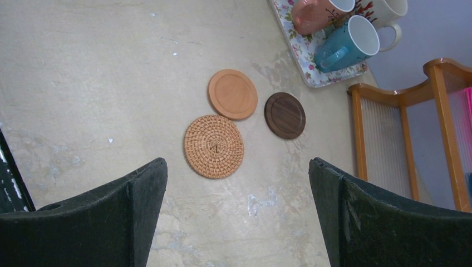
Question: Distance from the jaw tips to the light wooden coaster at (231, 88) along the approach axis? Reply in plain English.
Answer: Along the gripper's pointing direction, the light wooden coaster at (231, 88) lies ahead of the fingertips by 23.7 cm.

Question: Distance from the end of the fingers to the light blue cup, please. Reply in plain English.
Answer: The distance from the fingertips to the light blue cup is 38.1 cm.

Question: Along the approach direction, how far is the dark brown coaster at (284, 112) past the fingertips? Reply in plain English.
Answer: In the gripper's forward direction, the gap from the tips to the dark brown coaster at (284, 112) measures 23.2 cm.

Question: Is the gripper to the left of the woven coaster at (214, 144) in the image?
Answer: no

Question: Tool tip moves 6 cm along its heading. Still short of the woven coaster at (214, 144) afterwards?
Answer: yes

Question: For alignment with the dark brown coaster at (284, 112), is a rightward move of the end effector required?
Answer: yes

